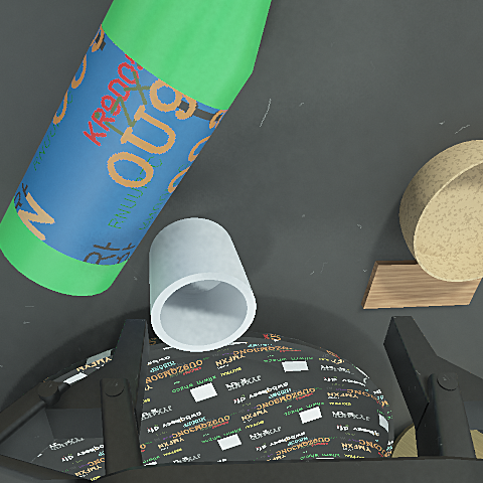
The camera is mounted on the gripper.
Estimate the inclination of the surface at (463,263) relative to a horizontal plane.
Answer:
Around 81 deg
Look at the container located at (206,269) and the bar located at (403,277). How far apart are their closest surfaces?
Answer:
Around 7.2 cm
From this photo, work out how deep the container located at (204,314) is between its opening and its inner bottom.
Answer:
Around 3.1 cm
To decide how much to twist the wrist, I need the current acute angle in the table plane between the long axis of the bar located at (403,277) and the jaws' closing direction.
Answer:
Around 5 deg
